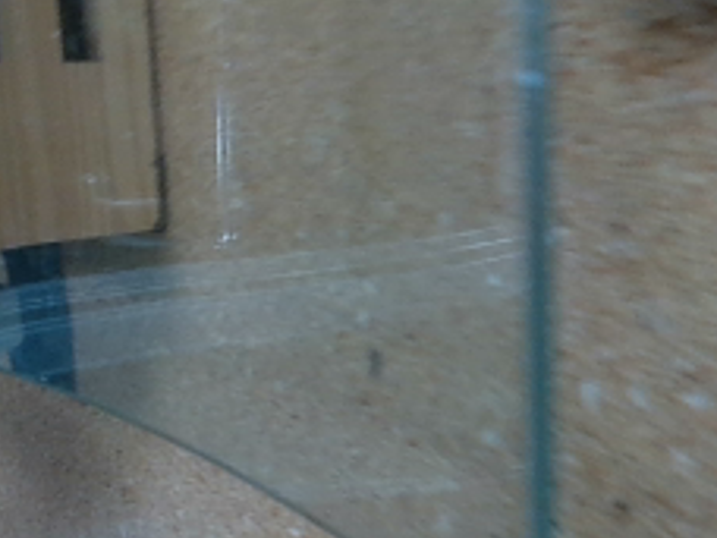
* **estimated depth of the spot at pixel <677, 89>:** 0.141 m
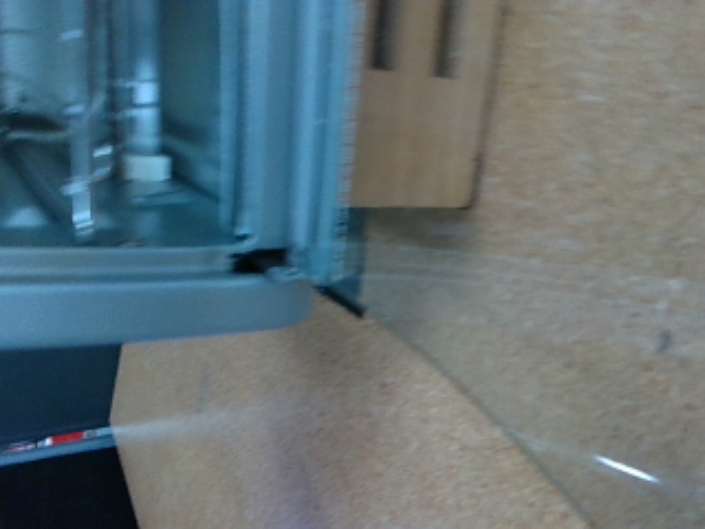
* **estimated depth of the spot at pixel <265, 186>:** 0.203 m
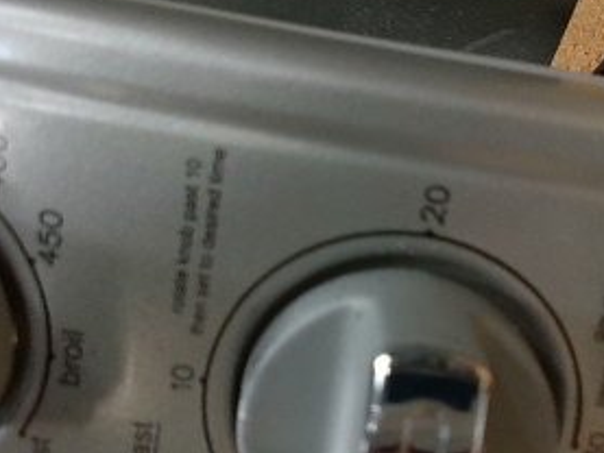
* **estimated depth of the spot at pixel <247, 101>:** 0.069 m
